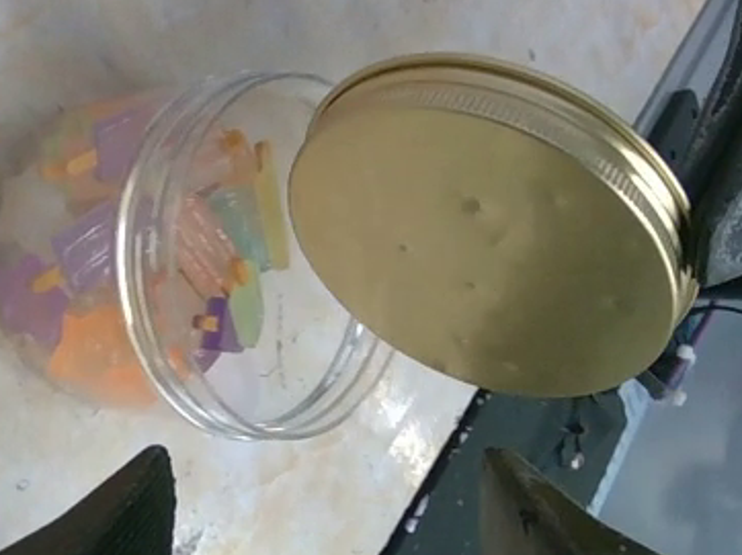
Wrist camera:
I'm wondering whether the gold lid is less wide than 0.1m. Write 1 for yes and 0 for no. 1
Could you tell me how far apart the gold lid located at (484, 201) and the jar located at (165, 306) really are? 0.065m.
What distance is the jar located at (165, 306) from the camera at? 0.176m.
